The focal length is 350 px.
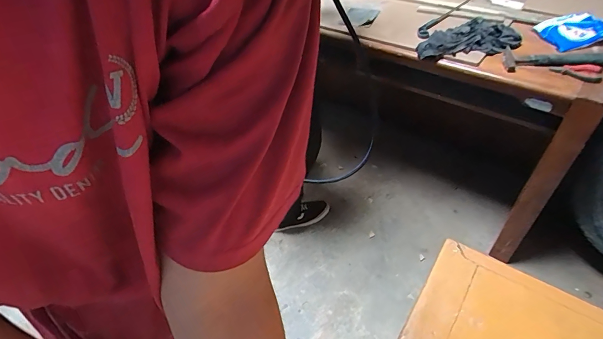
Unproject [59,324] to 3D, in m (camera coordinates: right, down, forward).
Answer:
(-0.304, 0.194, 0.444)

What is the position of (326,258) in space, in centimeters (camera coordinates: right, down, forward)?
(10.4, 36.8, 146.4)

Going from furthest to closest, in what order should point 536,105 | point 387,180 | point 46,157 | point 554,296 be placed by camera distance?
point 387,180
point 536,105
point 554,296
point 46,157

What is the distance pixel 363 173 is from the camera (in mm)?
1659

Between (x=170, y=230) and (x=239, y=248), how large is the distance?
0.050 meters

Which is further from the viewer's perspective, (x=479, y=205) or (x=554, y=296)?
(x=479, y=205)

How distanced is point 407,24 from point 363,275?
0.916m

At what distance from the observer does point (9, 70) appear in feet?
0.505

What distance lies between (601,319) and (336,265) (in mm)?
1031

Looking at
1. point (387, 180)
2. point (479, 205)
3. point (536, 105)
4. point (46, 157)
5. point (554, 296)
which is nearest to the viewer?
point (46, 157)

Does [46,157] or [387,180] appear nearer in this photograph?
[46,157]

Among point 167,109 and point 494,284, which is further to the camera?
point 494,284

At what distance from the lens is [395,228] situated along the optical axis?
1.537m

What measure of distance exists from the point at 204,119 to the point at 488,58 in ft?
3.343

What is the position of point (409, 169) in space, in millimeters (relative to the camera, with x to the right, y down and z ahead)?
(505, 1, 1650)

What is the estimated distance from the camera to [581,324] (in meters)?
0.451

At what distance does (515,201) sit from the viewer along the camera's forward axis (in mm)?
1300

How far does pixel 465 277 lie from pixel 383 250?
1013 millimetres

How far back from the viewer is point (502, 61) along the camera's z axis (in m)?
0.947

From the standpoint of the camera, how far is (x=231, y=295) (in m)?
0.287

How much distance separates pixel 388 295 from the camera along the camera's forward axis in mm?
1343

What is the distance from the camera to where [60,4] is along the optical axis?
0.150 meters

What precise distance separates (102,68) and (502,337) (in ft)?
1.686
